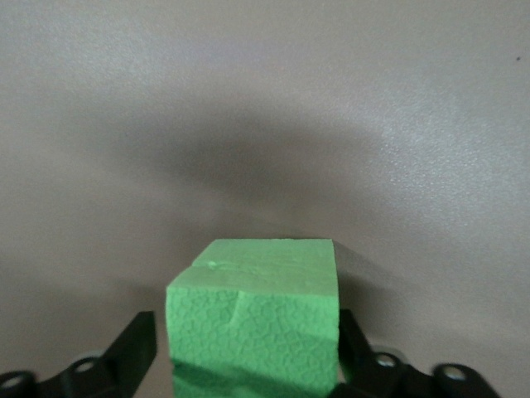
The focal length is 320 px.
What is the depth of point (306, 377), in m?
0.101
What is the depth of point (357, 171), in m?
0.145
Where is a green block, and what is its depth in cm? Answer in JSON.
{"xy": [252, 308], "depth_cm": 10.2}
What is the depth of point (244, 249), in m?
0.144
